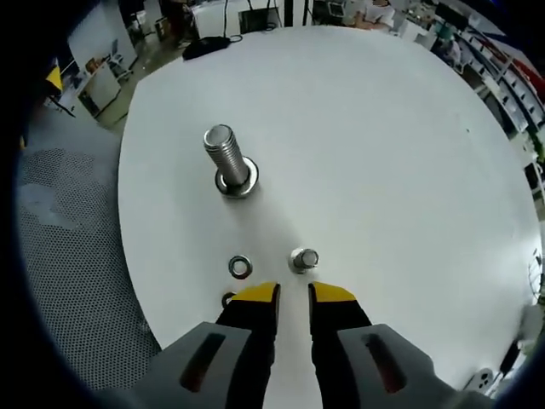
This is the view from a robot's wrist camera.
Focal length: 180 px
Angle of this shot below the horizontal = 71°
